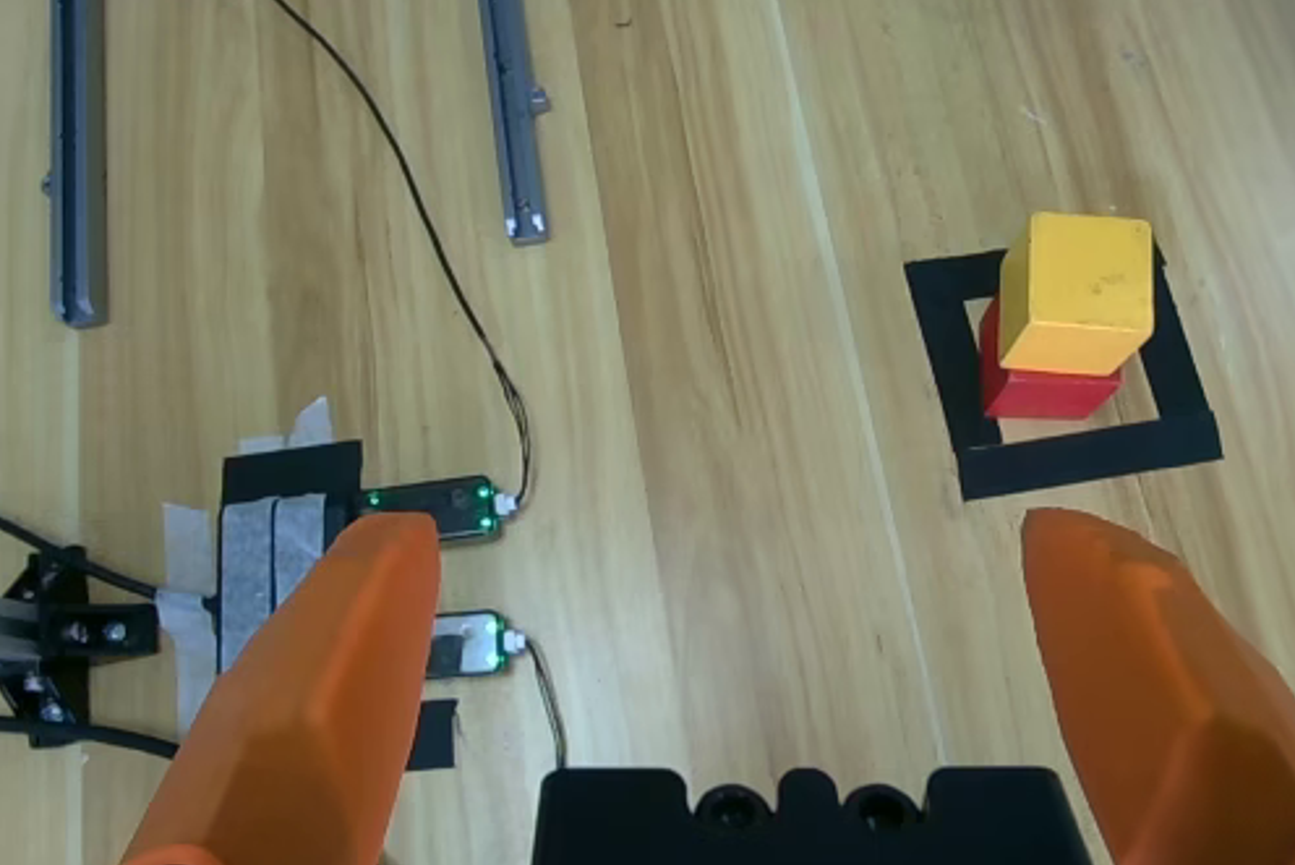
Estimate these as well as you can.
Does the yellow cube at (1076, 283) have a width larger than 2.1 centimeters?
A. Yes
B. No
A

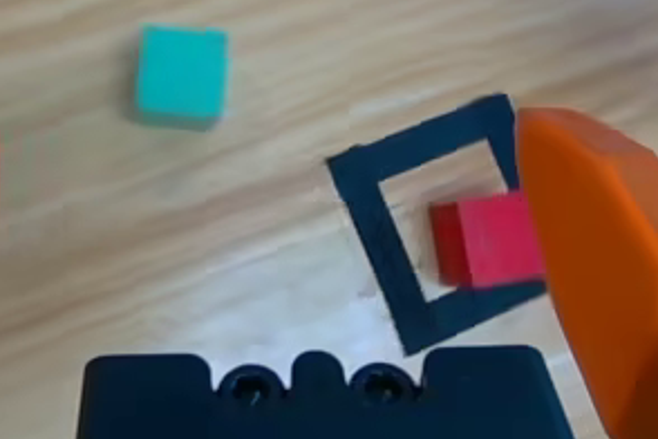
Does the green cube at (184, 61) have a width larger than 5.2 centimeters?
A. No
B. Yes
A

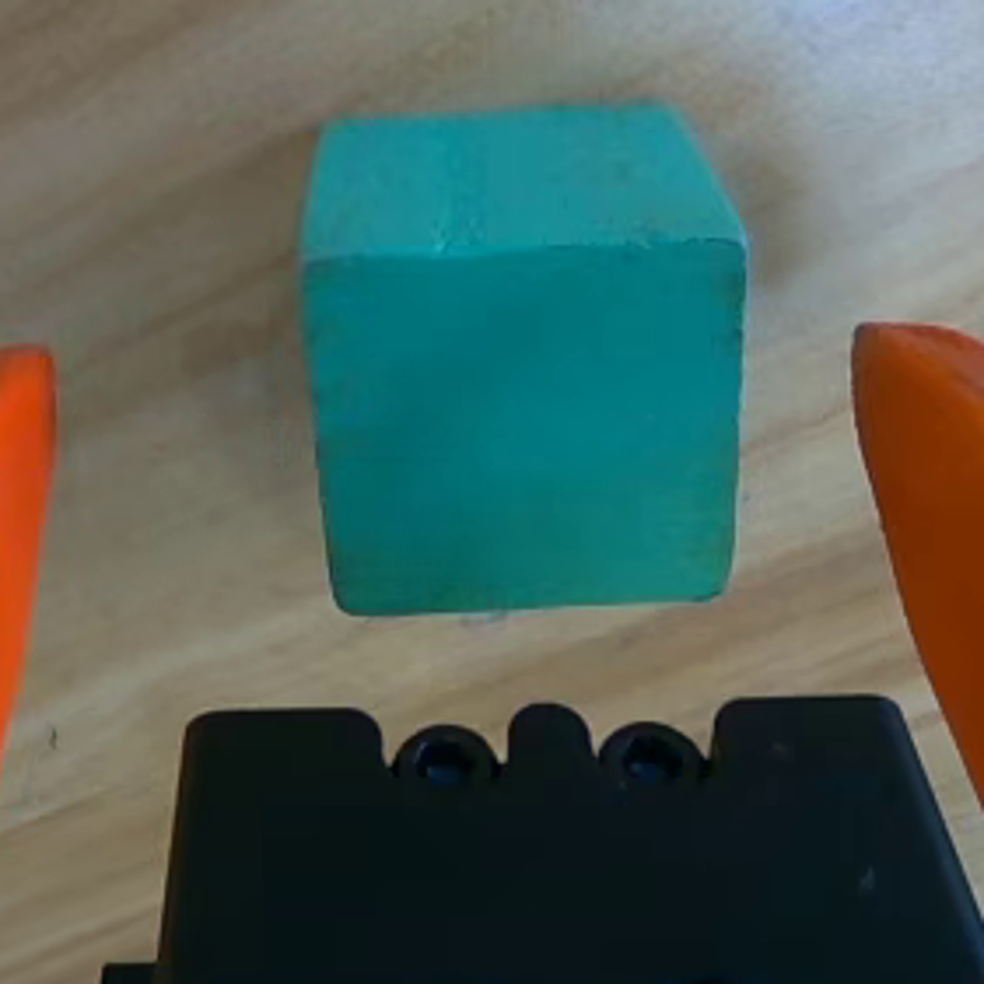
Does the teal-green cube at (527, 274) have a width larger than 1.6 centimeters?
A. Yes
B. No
A

